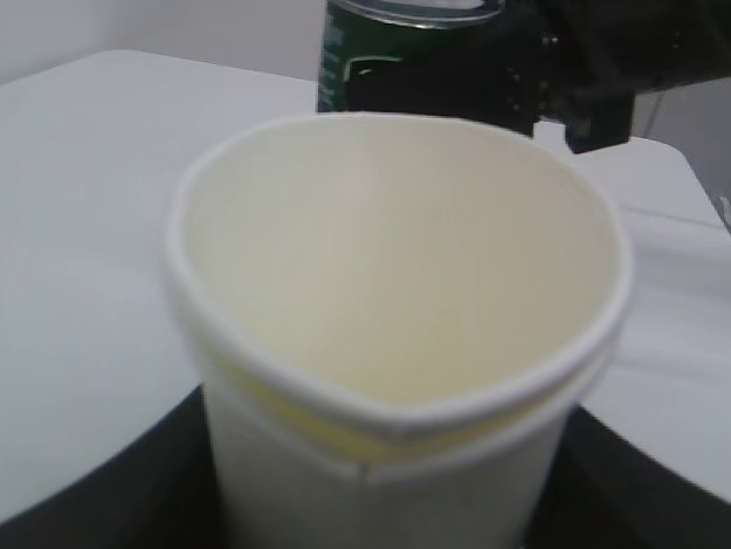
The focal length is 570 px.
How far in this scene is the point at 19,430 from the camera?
21.1cm

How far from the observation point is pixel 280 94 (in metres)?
0.554

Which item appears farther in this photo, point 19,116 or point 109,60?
point 109,60

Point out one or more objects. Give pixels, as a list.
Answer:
- cup (395, 331)

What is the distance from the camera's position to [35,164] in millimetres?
382

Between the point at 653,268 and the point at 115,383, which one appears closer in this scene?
the point at 115,383

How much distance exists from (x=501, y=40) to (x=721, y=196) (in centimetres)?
197.9

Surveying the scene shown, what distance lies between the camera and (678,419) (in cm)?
24.8

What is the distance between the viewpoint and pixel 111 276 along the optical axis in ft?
0.956

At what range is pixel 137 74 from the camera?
1.833ft

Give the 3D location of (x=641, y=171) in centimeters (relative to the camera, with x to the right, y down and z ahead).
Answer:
(22.7, -8.5, 47.4)

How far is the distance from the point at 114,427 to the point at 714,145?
198.9 centimetres

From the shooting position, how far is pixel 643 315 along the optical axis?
1.010 feet

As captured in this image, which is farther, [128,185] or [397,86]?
[128,185]

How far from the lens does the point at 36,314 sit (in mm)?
263

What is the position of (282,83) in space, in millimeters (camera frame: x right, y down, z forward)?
(-85, -195, 583)

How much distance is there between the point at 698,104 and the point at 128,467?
196.0cm

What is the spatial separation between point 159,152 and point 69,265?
0.484 ft
